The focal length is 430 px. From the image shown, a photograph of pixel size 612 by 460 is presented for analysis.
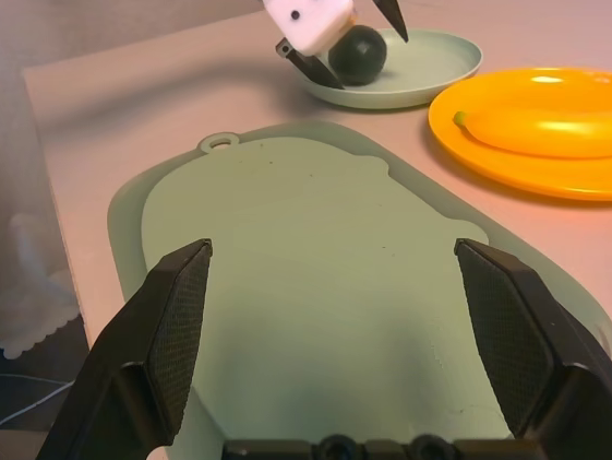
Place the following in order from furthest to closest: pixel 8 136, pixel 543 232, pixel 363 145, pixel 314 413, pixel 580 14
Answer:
1. pixel 8 136
2. pixel 580 14
3. pixel 363 145
4. pixel 543 232
5. pixel 314 413

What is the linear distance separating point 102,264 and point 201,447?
146mm

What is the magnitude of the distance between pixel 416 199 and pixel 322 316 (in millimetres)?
114

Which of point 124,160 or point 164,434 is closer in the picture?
point 164,434

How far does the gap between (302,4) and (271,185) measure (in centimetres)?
13.5

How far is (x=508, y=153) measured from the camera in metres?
0.31

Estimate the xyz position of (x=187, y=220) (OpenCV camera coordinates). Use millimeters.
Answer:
(-83, -7, 299)

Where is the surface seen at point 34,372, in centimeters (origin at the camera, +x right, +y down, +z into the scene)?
(-64.5, 33.7, 99.5)

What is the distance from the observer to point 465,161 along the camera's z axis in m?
0.30

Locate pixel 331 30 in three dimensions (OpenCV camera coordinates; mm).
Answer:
(18, -148, 316)

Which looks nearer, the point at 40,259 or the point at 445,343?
the point at 445,343

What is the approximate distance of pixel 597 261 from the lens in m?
0.23

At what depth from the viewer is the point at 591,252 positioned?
0.784 feet

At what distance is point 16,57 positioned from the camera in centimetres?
73.5

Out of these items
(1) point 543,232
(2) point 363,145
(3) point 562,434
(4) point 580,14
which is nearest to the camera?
(3) point 562,434

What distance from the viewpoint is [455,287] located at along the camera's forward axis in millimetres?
231

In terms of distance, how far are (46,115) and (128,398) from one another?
47.7 cm

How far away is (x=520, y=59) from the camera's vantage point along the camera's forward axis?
17.20 inches

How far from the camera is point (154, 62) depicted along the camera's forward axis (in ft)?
1.82

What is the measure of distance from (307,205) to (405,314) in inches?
4.29

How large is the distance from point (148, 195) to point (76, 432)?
0.28 metres

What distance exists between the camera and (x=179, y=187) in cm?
33.1

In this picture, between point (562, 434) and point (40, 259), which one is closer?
point (562, 434)
